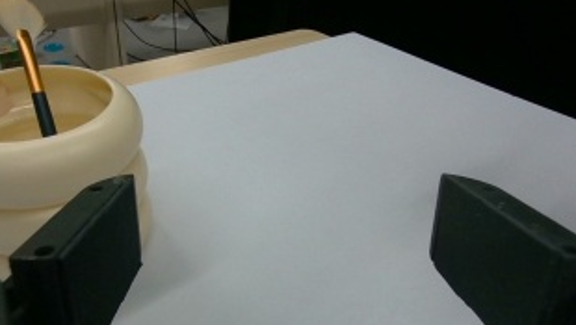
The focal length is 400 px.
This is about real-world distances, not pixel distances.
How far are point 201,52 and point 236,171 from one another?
301 millimetres

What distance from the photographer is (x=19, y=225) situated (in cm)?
17.2

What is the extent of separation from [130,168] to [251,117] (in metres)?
0.202

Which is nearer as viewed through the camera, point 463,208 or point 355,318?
point 463,208

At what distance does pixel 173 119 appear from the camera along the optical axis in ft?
1.234

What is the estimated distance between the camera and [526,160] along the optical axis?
1.292 feet

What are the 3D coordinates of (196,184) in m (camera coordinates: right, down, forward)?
(-0.071, 0.017, 0.304)

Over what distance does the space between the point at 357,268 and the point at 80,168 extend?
174 millimetres

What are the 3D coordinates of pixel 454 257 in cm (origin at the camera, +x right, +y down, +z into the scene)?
(3.2, 1.8, 7.9)

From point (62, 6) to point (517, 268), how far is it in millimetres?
1685

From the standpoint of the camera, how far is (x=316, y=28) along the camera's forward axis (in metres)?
1.391

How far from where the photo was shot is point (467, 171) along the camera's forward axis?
1.204 ft

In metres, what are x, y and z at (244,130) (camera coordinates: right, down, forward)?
(-0.041, -0.029, 0.376)

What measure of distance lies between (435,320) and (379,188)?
0.118 m

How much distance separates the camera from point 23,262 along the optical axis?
0.061 metres

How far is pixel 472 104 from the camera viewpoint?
1.560 feet

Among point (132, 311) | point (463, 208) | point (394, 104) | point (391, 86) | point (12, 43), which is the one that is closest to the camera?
point (463, 208)

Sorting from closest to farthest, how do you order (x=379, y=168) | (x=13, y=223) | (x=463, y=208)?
(x=463, y=208)
(x=13, y=223)
(x=379, y=168)

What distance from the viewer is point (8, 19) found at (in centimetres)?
20.2

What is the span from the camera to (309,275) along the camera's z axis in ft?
0.817

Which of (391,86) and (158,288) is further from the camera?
(391,86)

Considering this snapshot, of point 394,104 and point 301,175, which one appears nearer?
point 301,175

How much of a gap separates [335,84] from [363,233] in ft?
0.797
